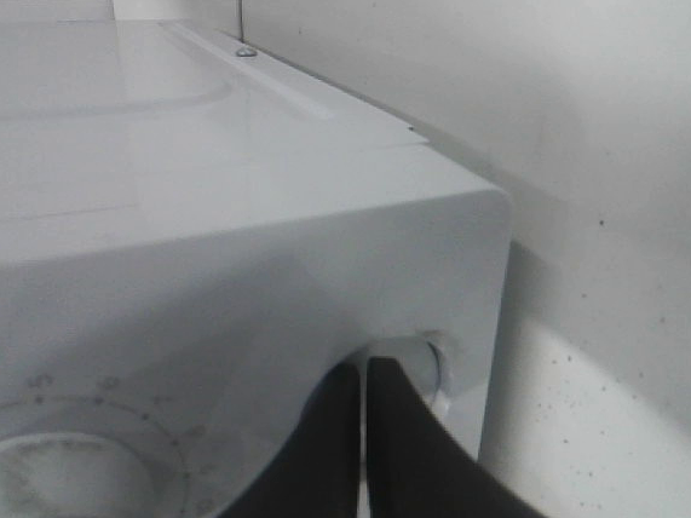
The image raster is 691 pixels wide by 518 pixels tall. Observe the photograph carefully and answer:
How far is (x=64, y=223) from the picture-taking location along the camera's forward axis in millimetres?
91

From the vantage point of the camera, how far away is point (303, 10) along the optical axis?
24.6 cm

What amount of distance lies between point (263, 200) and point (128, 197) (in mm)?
22

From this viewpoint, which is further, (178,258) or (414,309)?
(414,309)

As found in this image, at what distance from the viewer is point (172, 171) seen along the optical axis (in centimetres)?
11.5

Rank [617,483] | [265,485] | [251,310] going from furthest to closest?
[617,483] > [251,310] > [265,485]

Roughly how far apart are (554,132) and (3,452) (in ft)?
0.375

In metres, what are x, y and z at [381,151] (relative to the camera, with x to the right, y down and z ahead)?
(0.008, -0.024, 0.136)

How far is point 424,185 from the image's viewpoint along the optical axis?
0.116 meters

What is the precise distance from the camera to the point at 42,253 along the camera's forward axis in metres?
0.083

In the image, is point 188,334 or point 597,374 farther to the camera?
point 597,374

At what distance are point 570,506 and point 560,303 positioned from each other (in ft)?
0.147

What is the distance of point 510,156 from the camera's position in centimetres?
14.0

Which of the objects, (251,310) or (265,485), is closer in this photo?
(265,485)

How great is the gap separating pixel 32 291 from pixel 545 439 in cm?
11.1

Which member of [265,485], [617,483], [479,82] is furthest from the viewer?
[479,82]

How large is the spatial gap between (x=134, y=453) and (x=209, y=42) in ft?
0.705

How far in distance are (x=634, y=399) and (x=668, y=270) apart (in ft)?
0.087

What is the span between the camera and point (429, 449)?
0.281 ft

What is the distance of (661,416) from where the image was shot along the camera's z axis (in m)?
0.111

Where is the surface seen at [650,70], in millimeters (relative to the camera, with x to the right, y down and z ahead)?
(53, -33, 106)

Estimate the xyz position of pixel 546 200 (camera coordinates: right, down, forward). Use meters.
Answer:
(0.044, -0.013, 0.131)

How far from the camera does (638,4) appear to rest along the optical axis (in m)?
0.106
